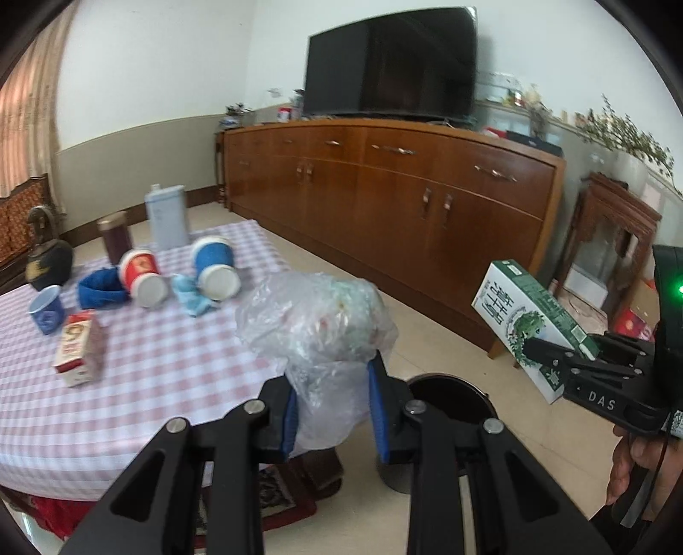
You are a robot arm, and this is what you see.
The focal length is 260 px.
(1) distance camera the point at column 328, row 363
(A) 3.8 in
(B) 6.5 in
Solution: (A) 3.8 in
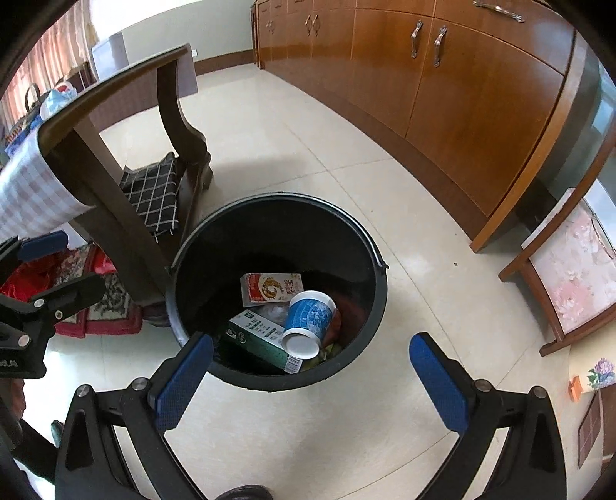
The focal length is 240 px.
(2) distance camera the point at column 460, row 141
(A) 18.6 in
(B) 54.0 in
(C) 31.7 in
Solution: (A) 18.6 in
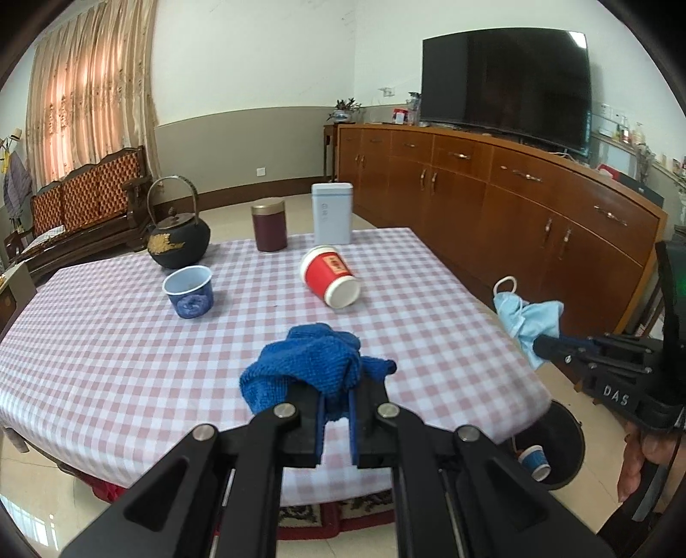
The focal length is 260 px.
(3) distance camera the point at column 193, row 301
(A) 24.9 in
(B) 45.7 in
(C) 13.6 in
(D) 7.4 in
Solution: (C) 13.6 in
